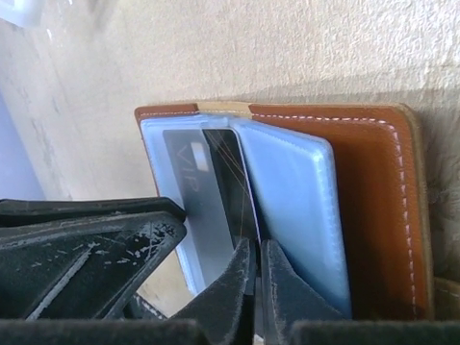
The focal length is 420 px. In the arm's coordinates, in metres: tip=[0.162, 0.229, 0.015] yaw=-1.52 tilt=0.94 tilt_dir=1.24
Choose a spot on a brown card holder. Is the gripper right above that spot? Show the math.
Brown card holder: at (370, 135)
Spot straight below the gripper: (277, 238)
Gap right in the picture ≈ 0.041 m
Gap up in the picture ≈ 0.058 m
Picture right, in the arm's axes = (cos(yaw), sin(yaw)) = (cos(-1.52), sin(-1.52)) = (0.051, -0.999)
Picture up, in the arm's axes = (-sin(yaw), cos(yaw)) = (0.999, 0.051)
Move = gap right × picture right + gap up × picture up = 0.041 × (0.051, -0.999) + 0.058 × (0.999, 0.051) = (0.060, -0.038) m
Goal = tip + move = (0.162, 0.229) + (0.060, -0.038) = (0.222, 0.191) m
Distance to move = √(0.060² + (-0.038)²) = 0.071 m
Lined up (within 0.02 m)? 0.071 ≥ 0.02, so no
